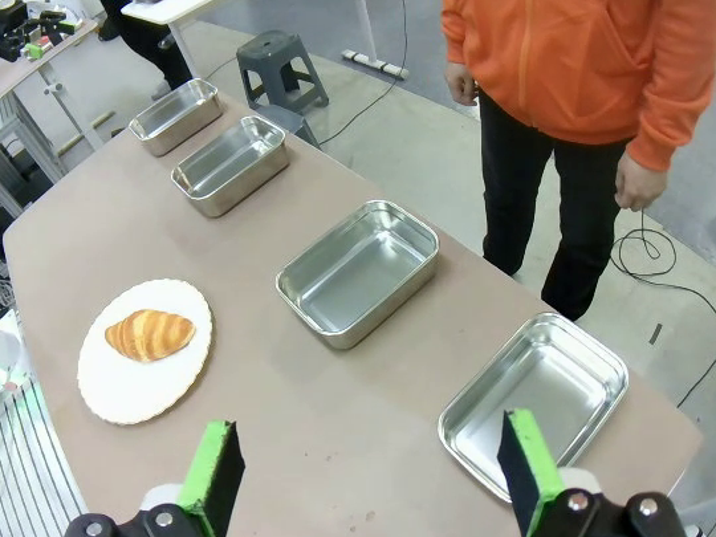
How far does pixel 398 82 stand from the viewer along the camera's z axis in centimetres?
244.7

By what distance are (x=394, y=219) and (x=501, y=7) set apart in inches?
16.22

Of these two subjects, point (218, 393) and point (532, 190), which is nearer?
point (218, 393)

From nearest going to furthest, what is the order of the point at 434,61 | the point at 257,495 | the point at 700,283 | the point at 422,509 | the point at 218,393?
the point at 422,509
the point at 257,495
the point at 218,393
the point at 700,283
the point at 434,61

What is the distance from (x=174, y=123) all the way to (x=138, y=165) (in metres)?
0.119

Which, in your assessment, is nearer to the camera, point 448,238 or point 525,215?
point 448,238

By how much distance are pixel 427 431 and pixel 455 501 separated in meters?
0.082

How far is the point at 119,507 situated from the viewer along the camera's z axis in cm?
48.5

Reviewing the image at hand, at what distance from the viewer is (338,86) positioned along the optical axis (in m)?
2.538

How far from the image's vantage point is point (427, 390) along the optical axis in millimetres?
510

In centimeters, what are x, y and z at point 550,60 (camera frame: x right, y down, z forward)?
(30.7, -33.4, 67.4)

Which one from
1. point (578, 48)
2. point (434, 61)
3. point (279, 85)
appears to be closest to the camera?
point (578, 48)

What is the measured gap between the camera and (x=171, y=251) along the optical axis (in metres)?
0.721

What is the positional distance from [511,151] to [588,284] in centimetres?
44.9

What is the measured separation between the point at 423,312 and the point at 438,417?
0.131 meters

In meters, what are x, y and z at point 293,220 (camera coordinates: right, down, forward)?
(-0.095, -0.071, 0.702)

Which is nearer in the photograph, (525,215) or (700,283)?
(525,215)

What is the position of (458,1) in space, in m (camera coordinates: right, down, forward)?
(0.193, -0.512, 0.809)

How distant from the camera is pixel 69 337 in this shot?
0.661 meters

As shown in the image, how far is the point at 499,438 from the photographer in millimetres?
464

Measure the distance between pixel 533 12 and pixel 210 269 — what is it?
0.630 meters

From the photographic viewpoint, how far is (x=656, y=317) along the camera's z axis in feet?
4.541

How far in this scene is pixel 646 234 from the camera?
62.10 inches
